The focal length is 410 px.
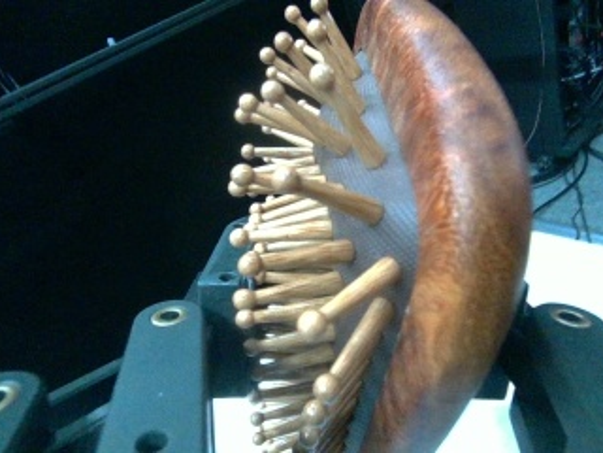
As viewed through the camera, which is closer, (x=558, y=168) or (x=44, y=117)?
(x=44, y=117)

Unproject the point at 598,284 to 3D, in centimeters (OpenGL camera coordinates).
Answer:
(29.0, -5.6, -39.7)

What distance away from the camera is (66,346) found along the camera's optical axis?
44.20 inches

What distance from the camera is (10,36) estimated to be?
2.879 ft

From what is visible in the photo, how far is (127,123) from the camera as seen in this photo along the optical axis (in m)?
1.037

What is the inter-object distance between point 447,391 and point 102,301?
1239mm

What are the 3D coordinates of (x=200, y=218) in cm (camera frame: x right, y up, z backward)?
(-29.8, 2.5, -121.3)

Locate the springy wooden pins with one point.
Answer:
[300,255]

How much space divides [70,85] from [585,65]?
1672 millimetres

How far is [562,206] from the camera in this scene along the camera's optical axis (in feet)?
4.429

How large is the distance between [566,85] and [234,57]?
3.877 ft

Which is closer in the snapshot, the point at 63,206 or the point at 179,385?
the point at 179,385

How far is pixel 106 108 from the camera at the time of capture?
0.999 metres

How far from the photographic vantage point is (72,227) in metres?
1.052

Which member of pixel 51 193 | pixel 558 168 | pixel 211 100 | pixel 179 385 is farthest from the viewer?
pixel 558 168

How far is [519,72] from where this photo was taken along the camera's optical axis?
1421mm

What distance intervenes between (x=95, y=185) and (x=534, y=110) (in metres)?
1.463

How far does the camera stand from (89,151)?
1.015m
